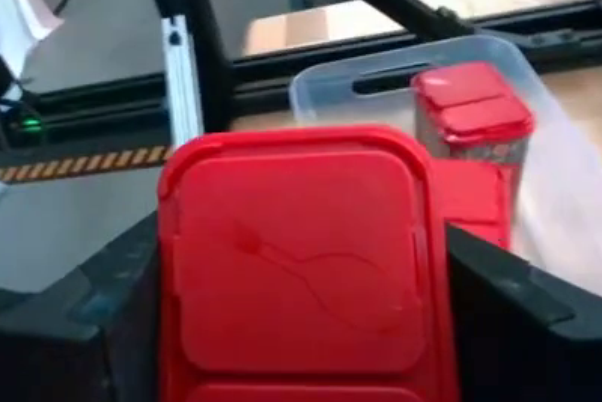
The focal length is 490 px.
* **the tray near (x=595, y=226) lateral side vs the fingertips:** right
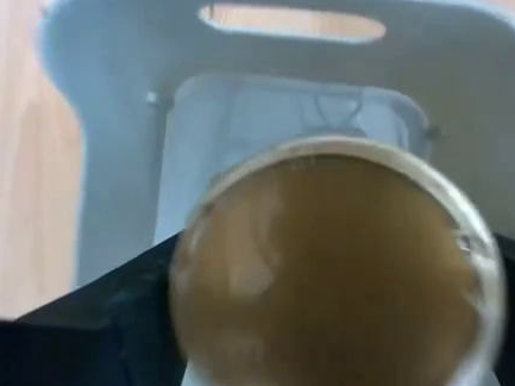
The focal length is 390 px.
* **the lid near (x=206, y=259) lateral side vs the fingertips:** left
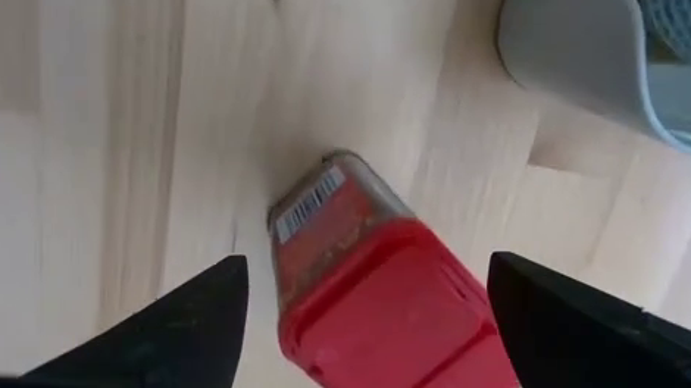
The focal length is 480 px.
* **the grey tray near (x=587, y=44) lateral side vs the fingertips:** right
